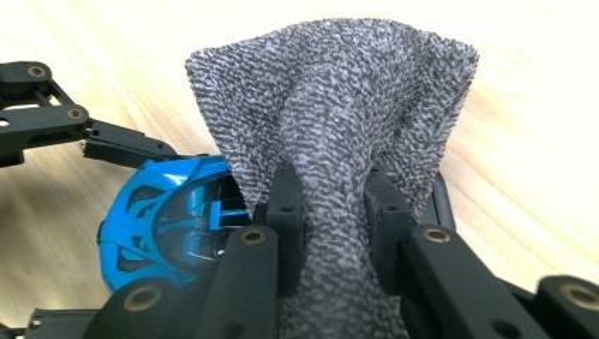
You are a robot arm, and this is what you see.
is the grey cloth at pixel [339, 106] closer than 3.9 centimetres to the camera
no
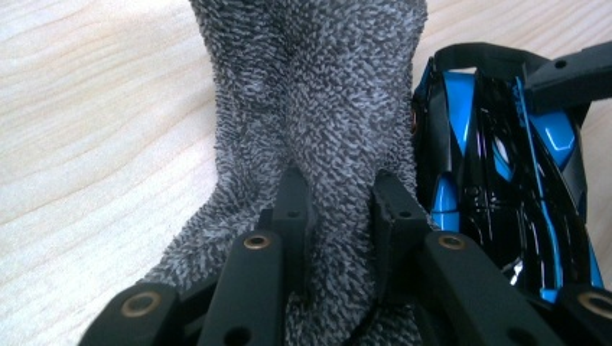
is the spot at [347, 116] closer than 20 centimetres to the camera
yes
